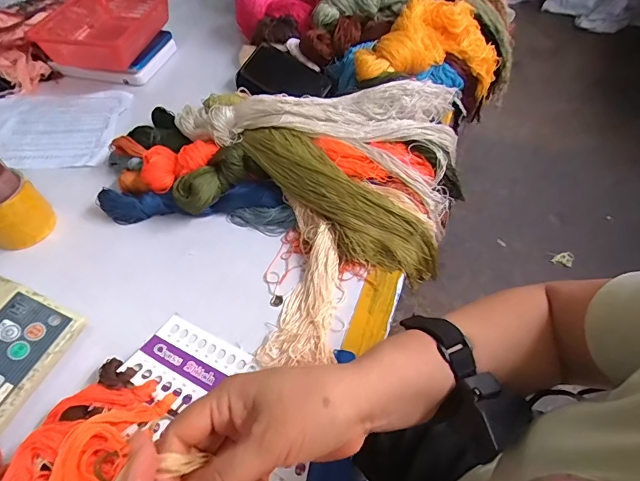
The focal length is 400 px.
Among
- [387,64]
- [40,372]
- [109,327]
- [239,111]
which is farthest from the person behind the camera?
[387,64]

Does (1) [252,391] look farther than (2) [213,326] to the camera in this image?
No

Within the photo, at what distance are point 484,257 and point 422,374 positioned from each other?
114.1 cm

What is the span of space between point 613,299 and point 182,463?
1.019 ft

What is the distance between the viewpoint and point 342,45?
0.726 meters

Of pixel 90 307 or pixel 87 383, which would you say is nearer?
pixel 87 383

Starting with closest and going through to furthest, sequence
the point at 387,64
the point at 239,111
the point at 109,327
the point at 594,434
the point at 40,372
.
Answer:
the point at 594,434, the point at 40,372, the point at 109,327, the point at 239,111, the point at 387,64

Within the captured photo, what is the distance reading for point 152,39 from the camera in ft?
2.635

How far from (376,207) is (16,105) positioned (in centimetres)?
70.3

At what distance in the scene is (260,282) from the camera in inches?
20.04

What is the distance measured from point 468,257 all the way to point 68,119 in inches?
44.85

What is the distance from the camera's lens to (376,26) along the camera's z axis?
765mm

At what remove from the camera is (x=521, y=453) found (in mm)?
263

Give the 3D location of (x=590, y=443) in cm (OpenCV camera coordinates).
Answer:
(15.5, 11.6, 23.0)

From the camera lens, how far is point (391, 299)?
1.591 feet

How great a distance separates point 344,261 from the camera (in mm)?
515

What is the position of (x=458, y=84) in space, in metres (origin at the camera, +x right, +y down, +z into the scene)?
(0.252, -0.283, 0.730)

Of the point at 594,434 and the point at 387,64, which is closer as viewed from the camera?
the point at 594,434

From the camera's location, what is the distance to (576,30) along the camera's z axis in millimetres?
2301

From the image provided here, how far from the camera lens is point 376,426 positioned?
0.871 feet

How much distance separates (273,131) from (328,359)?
1.043 feet

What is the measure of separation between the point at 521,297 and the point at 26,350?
0.492 metres

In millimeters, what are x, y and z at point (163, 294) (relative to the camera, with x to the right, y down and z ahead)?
(-196, 68, 503)
